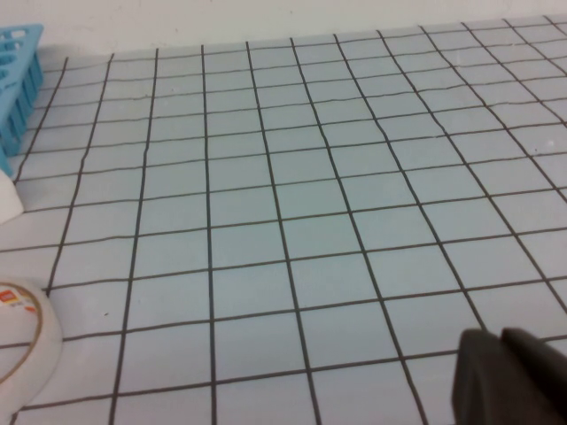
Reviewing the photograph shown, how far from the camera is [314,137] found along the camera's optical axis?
40.1 cm

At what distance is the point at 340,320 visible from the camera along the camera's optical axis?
27.5 centimetres

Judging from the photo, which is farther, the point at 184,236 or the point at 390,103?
the point at 390,103

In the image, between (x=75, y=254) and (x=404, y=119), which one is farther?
(x=404, y=119)

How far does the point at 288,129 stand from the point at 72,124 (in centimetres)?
17.1

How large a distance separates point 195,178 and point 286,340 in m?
0.148

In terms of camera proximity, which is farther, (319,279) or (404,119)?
(404,119)

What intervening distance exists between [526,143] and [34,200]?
34.3cm

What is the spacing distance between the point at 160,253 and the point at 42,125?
186mm

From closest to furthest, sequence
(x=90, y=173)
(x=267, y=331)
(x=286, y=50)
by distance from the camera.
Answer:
(x=267, y=331)
(x=90, y=173)
(x=286, y=50)

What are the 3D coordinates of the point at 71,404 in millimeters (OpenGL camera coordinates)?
(-93, -84, -245)

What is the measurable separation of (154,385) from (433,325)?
0.139 meters

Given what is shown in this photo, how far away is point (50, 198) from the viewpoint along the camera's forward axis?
0.355m

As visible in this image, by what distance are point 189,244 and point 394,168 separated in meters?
0.151

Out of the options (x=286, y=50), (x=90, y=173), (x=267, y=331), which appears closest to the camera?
(x=267, y=331)

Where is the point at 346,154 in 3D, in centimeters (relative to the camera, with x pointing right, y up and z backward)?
(5.1, 4.7, -38.4)

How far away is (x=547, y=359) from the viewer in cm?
9.6

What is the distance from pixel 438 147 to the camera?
387 mm

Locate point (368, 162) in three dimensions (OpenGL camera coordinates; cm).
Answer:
(6.5, 4.0, -37.6)

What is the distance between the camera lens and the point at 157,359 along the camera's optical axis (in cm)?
26.1

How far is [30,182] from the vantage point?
0.369m

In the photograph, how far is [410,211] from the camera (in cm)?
33.7

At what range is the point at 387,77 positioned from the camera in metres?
0.466
